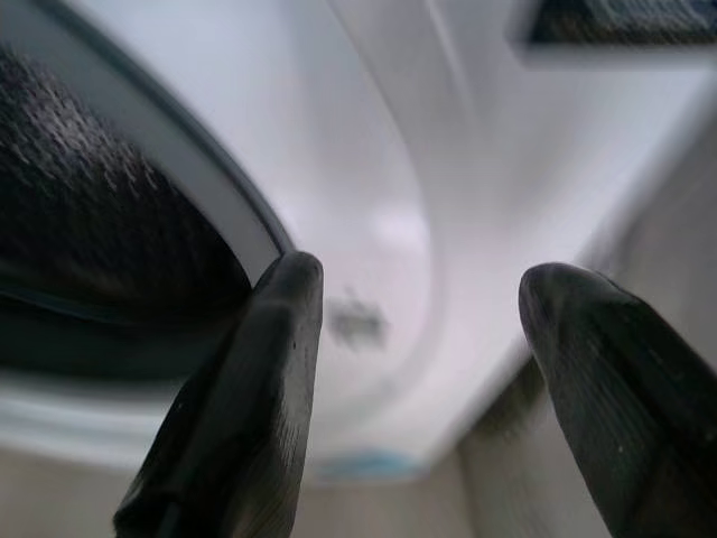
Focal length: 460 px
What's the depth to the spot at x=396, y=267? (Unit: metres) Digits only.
0.170
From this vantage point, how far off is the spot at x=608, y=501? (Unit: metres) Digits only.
0.068
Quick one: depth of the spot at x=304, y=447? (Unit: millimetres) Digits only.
80
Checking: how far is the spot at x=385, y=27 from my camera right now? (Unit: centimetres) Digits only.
10.1
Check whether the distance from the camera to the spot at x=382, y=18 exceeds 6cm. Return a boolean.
true
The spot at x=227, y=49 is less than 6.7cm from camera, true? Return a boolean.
false
